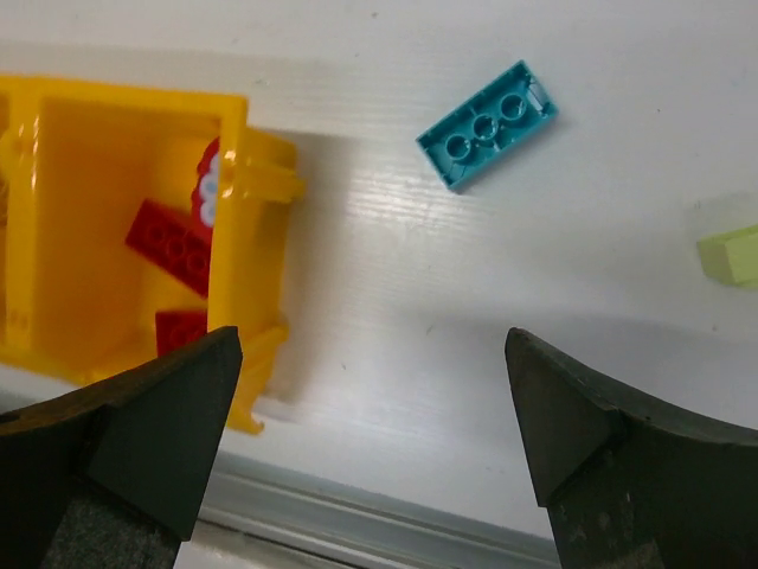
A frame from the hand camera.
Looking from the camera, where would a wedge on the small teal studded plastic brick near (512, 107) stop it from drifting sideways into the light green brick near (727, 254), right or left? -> Right.
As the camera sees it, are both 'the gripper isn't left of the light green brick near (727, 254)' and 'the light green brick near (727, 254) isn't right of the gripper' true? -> No.
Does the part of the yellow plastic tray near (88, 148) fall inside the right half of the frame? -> No.
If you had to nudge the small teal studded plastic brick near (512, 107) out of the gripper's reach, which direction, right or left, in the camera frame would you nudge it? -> Right.
